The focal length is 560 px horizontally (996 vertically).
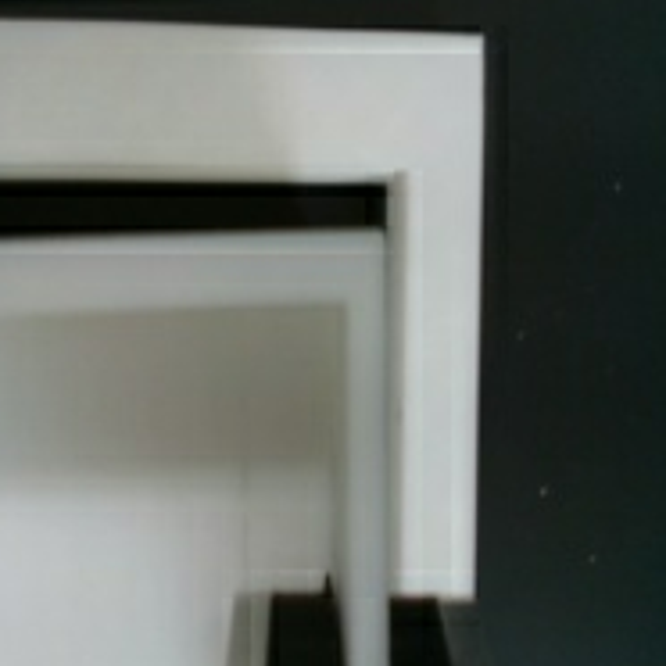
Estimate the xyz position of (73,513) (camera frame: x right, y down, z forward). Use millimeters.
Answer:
(-46, 18, 99)

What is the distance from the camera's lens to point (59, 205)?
169 mm

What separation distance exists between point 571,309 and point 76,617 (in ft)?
0.510

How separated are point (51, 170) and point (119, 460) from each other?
0.068m

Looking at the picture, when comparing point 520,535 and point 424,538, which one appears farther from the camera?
point 520,535

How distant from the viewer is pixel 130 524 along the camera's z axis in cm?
10.0

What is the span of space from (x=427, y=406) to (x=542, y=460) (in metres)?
0.055

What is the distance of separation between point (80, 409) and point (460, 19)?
134 mm

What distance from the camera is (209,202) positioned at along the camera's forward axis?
0.173 meters

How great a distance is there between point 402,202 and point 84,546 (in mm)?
93

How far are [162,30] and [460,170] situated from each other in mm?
81

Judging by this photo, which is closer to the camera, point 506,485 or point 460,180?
point 460,180

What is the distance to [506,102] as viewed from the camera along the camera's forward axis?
0.183m

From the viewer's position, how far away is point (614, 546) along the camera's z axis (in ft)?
0.635

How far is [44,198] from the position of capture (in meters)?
0.168

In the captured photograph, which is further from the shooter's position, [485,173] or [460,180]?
[485,173]

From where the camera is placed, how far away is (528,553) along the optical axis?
19.0 cm

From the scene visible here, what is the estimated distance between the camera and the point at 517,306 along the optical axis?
186 mm

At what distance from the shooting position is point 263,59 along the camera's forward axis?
14.8cm

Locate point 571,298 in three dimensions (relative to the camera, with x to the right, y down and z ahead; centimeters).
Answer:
(7.8, -0.6, 18.8)

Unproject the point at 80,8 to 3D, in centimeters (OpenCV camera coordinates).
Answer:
(-7.6, -5.5, 16.9)
